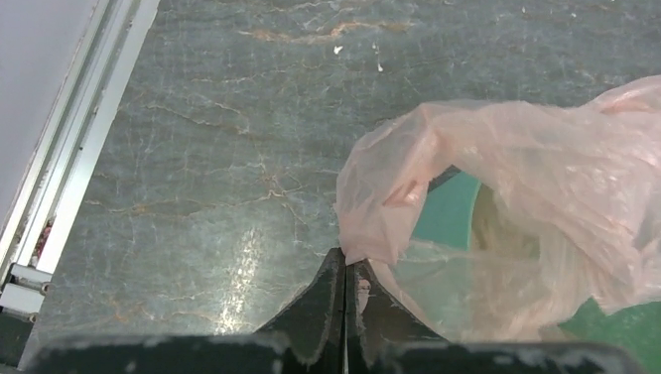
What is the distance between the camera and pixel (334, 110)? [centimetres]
44 cm.
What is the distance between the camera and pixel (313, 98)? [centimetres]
44 cm.
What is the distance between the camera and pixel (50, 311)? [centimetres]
39 cm.
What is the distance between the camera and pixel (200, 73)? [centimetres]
43 cm.
